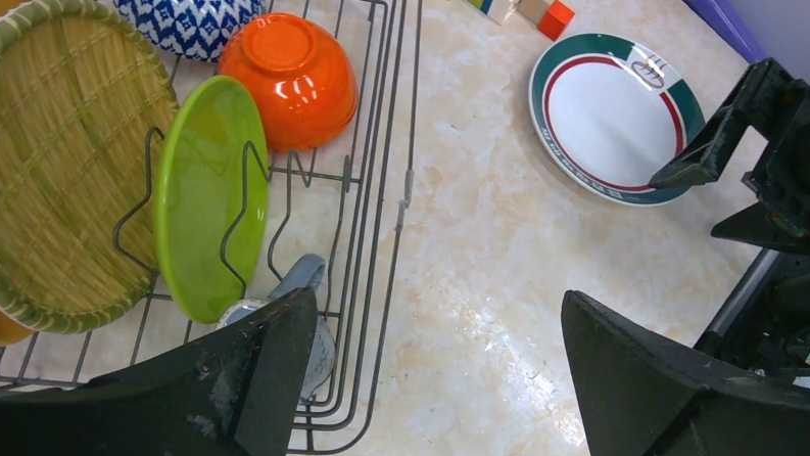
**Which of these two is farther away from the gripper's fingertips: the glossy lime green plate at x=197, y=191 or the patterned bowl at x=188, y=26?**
patterned bowl

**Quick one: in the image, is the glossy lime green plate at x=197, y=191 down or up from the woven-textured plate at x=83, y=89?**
down

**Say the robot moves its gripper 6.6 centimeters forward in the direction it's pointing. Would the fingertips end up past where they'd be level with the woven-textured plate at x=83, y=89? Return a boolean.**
False

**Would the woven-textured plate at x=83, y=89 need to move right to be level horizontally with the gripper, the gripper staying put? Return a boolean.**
True

